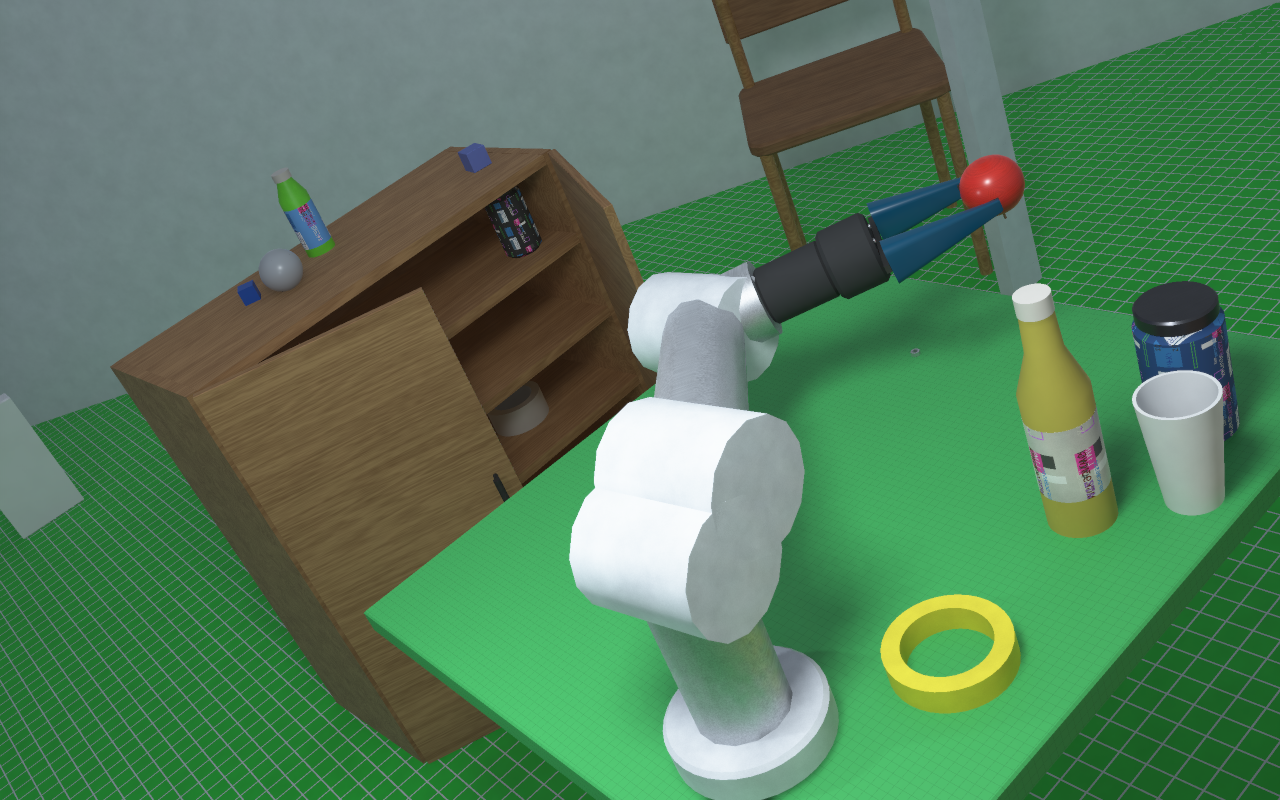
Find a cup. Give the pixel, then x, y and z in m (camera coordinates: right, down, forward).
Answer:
[1184,439], at (0.437, 0.032, 1.008)

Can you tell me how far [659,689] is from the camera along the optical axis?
111.4 cm

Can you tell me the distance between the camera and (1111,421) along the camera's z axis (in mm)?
1197

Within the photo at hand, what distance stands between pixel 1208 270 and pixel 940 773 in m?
1.880

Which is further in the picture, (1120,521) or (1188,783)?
(1188,783)

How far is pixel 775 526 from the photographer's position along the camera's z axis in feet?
3.021

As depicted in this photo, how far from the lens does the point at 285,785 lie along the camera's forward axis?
2.197 metres

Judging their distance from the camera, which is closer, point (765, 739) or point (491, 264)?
point (765, 739)

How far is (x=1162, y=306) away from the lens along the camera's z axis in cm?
107.8

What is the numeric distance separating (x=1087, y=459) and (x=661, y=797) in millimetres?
446

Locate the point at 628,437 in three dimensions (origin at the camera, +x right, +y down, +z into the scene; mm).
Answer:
(-9, 28, 929)

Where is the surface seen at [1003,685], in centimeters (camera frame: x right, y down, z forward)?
(28.2, 22.1, 97.3)

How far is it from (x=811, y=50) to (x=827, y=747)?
2832 millimetres

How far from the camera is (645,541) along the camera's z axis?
2.898 ft

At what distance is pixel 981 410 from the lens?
128.4 cm

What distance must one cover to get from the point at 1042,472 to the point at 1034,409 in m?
0.069

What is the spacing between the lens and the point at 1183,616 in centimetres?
180.1

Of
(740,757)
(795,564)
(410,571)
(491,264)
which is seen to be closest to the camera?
(740,757)
